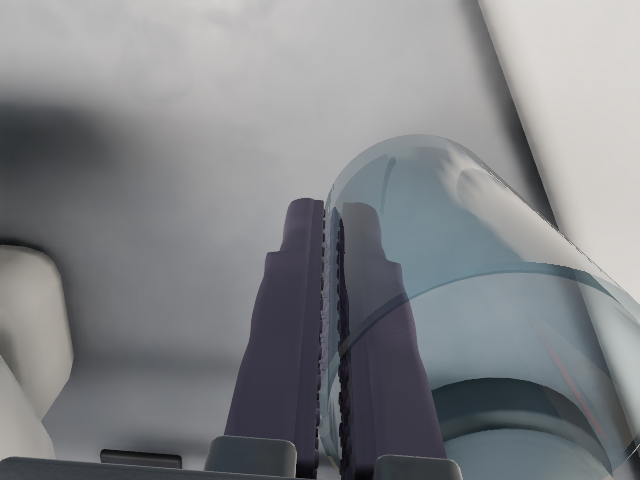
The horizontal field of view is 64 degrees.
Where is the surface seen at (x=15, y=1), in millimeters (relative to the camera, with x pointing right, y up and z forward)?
(-144, 113, 243)

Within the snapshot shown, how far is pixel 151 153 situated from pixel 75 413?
0.209m

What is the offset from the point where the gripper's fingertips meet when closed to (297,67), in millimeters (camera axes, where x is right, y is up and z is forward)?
(-15, 80, 86)

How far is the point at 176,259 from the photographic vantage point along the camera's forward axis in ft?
1.003

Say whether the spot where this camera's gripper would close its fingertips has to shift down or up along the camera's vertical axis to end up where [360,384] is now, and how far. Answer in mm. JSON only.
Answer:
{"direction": "down", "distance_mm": 31}

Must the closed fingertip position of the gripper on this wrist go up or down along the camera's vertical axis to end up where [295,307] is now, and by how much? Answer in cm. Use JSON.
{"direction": "down", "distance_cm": 1.9}

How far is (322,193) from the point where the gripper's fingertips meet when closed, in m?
0.118

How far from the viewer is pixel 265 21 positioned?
245 mm

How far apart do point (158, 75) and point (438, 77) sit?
0.457 feet

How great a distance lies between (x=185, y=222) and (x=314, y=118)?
95 mm

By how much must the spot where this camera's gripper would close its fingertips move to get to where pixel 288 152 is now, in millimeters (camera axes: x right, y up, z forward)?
(-20, 41, 106)

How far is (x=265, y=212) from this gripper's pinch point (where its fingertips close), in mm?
127

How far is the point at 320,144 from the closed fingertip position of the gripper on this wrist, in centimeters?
11.3

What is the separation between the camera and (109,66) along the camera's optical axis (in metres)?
0.256

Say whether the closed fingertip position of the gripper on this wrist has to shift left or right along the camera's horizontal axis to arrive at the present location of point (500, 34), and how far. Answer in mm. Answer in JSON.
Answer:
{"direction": "right", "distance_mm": 76}

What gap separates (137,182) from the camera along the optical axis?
28.4 cm

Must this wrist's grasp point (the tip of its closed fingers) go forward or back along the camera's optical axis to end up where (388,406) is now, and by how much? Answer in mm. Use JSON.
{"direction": "back", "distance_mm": 83}

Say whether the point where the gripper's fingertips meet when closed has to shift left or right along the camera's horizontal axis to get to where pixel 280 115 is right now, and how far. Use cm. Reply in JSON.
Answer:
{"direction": "left", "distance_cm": 2.4}

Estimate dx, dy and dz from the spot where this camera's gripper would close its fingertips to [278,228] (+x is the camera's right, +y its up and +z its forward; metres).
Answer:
(-0.027, 0.001, 0.127)

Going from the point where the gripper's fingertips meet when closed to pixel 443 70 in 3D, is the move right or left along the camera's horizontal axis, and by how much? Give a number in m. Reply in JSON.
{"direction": "right", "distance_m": 0.057}
